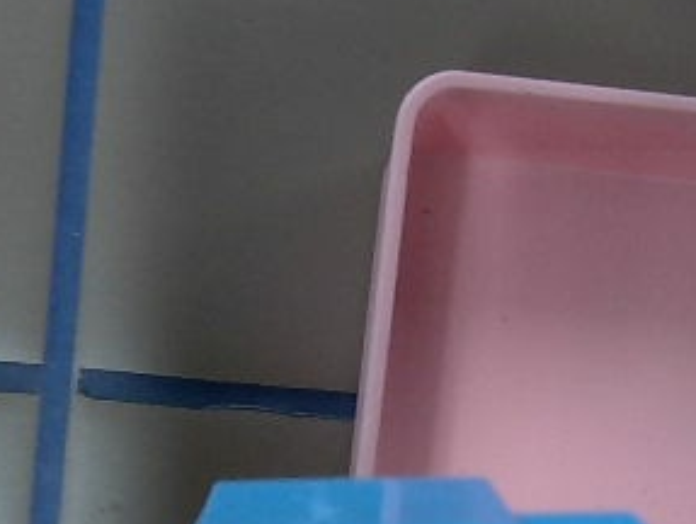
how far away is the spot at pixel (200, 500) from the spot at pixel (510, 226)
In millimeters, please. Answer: 142mm
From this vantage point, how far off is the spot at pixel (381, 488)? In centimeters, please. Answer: 15.0cm
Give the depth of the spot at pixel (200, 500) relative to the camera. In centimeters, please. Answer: 38.2cm
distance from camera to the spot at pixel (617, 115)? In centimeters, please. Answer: 30.1cm
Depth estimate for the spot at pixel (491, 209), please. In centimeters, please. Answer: 38.5cm
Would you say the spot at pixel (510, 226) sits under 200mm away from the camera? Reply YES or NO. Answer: NO
